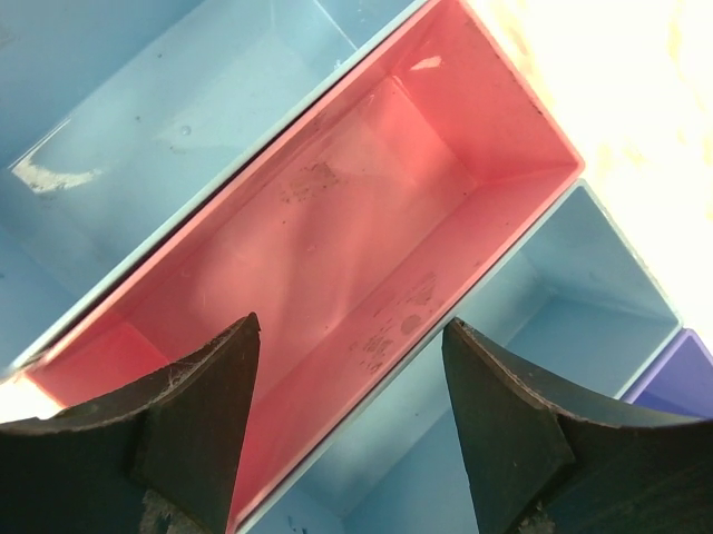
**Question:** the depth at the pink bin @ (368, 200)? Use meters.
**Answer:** 0.198 m.

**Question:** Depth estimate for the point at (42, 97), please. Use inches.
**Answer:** The depth is 6.7 in.

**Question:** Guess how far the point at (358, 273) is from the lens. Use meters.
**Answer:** Estimated at 0.202 m.

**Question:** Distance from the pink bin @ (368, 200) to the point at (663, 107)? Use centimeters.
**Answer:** Best guess: 18.0 cm.

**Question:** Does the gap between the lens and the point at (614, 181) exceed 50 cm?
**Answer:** No.

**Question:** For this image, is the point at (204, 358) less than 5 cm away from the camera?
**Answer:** No.

